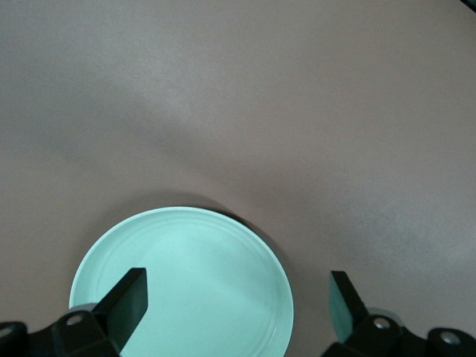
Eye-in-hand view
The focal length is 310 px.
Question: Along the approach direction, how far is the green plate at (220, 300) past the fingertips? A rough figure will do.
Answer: 129mm ahead.

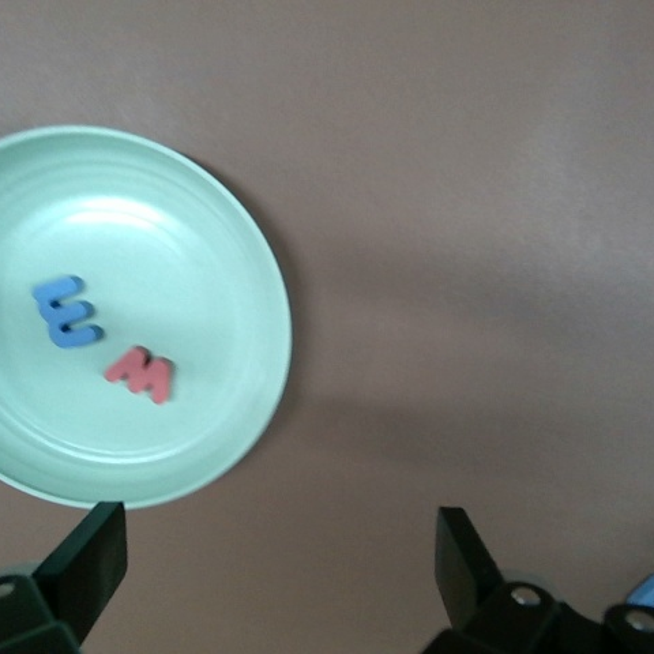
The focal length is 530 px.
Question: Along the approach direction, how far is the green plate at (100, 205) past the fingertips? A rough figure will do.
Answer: 121mm ahead.

